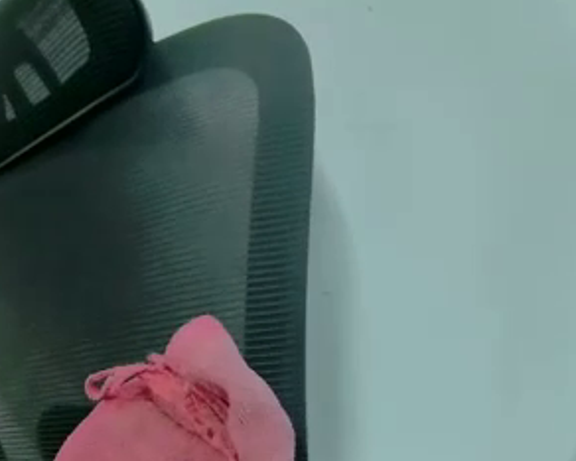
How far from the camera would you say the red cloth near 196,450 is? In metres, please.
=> about 0.078 metres
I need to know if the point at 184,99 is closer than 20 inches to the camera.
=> yep
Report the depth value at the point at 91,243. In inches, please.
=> about 7.7 inches
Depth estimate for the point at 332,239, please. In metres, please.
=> about 0.213 metres
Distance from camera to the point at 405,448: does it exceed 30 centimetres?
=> nope
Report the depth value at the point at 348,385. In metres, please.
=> about 0.175 metres
